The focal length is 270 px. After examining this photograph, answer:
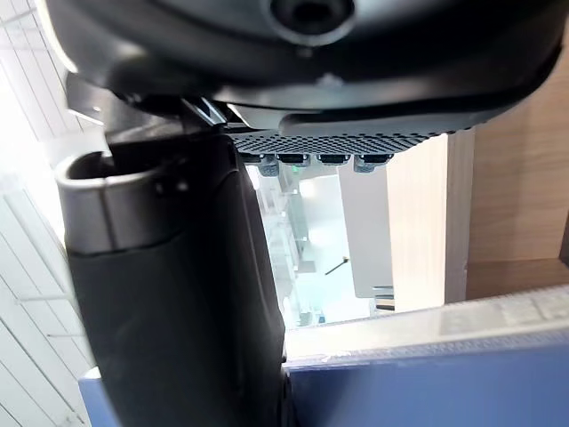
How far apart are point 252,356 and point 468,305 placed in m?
0.073

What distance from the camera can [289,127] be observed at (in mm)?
63

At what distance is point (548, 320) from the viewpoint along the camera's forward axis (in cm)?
7.5

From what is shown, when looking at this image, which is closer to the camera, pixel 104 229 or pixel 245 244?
pixel 104 229

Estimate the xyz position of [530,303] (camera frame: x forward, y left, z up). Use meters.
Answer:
(0.082, -0.074, -0.026)

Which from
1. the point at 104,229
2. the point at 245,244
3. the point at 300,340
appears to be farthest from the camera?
the point at 300,340

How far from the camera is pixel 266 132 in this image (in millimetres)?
69

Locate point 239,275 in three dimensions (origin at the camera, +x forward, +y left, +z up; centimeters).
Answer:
(6.5, 1.2, -1.4)

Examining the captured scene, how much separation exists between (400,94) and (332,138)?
0.024 meters

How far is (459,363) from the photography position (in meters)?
0.076

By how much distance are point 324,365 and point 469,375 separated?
0.041 m

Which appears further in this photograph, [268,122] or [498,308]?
[498,308]

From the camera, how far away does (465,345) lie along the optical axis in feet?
0.254

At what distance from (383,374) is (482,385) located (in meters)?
0.027

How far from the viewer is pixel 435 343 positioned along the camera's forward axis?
82 millimetres

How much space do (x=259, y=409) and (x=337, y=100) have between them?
0.244ft

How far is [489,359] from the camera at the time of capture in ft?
0.242

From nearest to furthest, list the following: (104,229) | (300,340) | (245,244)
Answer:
1. (104,229)
2. (245,244)
3. (300,340)

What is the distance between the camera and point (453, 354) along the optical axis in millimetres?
77

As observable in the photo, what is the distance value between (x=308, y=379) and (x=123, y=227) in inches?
2.74

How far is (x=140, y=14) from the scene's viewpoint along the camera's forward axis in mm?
39

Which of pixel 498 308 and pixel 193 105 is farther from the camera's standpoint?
pixel 498 308

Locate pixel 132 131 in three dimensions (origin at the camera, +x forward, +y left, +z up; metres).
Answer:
(0.052, 0.031, 0.017)
